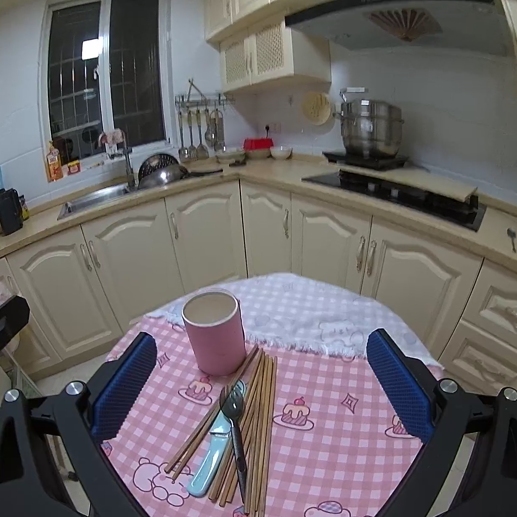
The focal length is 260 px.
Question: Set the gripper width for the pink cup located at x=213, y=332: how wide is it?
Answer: Approximately 79 millimeters.

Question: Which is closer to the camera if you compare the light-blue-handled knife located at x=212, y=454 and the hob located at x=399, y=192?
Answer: The light-blue-handled knife.

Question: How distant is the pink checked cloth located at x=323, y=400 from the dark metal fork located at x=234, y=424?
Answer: Approximately 127 millimeters.

